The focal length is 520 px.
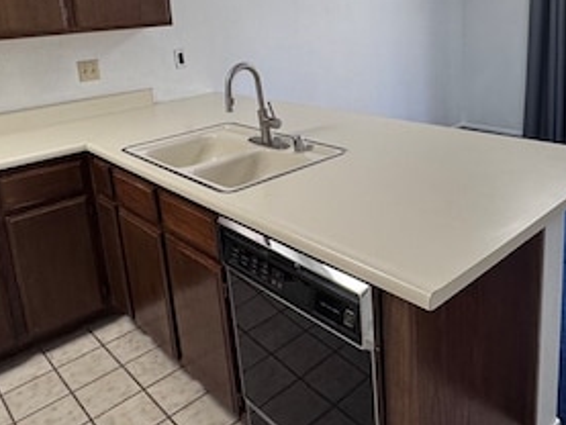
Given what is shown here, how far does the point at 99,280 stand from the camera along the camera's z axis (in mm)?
2533

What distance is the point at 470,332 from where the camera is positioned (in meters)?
1.30

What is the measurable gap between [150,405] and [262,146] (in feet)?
3.46

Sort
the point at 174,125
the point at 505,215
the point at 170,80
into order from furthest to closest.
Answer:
the point at 170,80 → the point at 174,125 → the point at 505,215

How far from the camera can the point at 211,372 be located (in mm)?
2018

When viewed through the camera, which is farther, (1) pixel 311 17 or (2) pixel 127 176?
(1) pixel 311 17

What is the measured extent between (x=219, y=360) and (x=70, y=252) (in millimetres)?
907

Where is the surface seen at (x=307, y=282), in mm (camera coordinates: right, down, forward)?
(65, 155, 1314)

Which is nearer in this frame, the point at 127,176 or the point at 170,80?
the point at 127,176

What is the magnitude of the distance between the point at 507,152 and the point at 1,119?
225 centimetres

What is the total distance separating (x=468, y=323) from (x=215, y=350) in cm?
94

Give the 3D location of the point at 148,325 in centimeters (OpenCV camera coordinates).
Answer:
(-55, 44, 238)

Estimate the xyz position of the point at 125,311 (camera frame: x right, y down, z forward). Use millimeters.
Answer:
(-698, 412, 2556)

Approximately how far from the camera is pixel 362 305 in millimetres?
1179

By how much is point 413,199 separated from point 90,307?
67.8 inches

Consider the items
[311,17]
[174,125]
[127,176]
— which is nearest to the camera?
[127,176]

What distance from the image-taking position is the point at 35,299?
93.7 inches

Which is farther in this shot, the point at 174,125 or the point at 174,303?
the point at 174,125

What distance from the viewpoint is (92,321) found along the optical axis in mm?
2681

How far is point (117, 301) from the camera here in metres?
2.55

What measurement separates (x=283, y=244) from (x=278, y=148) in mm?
763

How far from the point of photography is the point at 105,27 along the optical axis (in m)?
2.43

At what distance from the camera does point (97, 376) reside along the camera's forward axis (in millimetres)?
2342
